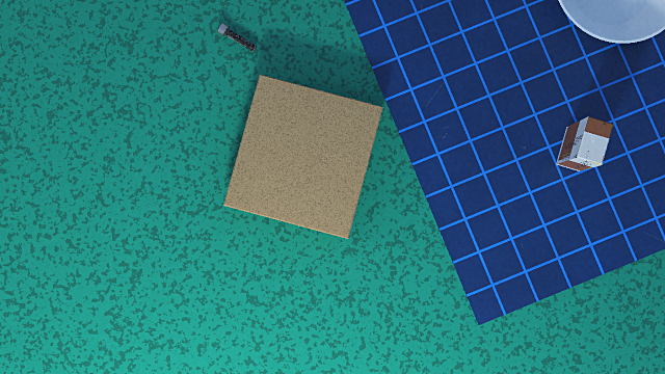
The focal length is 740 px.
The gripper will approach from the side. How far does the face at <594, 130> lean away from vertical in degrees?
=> 90
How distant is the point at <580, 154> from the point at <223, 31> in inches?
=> 11.0
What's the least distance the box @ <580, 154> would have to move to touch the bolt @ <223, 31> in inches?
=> 9.7
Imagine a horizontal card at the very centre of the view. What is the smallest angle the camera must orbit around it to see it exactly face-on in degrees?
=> 4
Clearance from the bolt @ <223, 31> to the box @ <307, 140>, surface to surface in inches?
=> 0.9
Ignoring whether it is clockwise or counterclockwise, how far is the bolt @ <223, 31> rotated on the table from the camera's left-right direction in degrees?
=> 32
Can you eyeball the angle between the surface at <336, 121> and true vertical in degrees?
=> 90
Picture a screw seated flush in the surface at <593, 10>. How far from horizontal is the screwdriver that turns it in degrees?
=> 90
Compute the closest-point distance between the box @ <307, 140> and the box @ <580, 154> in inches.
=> 5.5
